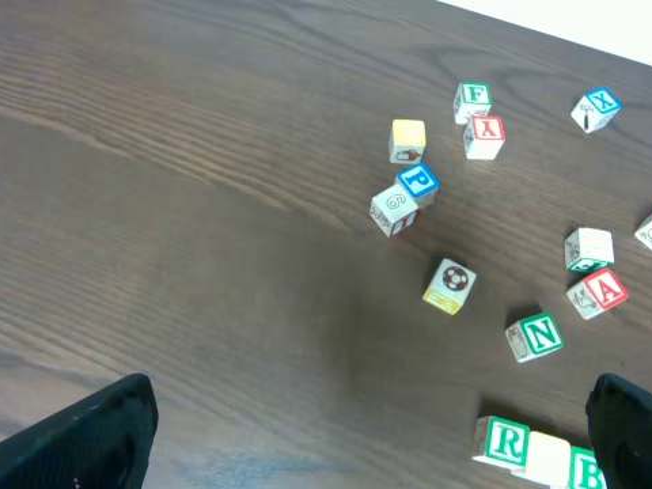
**which is deeper pixel 304,466 or pixel 118,63**
pixel 118,63

**Compute the depth of pixel 304,470 in camera coordinates. I need it in centimeters.**
31.8

**Between pixel 118,63 and pixel 160,227, how far is it? I need it in centimeters.**
21.1

**how far away is pixel 295,439 from the camera in this shot
I need it in centimeters.**
32.7

